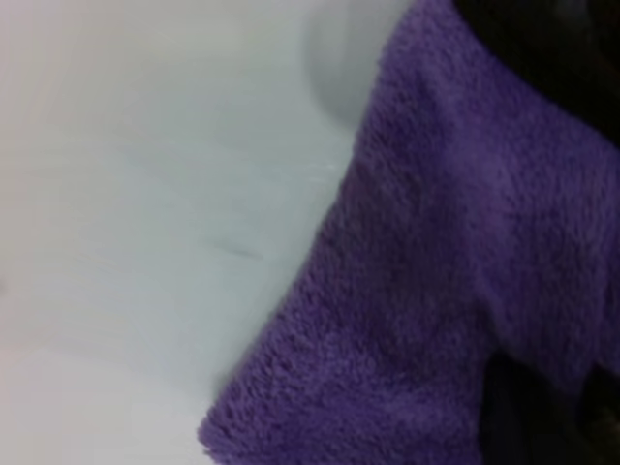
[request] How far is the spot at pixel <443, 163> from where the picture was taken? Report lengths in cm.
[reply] 12.4 cm
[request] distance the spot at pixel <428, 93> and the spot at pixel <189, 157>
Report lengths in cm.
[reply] 5.3 cm
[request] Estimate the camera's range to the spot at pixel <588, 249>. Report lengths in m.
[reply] 0.118 m
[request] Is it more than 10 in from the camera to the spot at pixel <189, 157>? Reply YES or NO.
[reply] NO
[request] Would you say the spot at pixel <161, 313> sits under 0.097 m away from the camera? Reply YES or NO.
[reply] NO
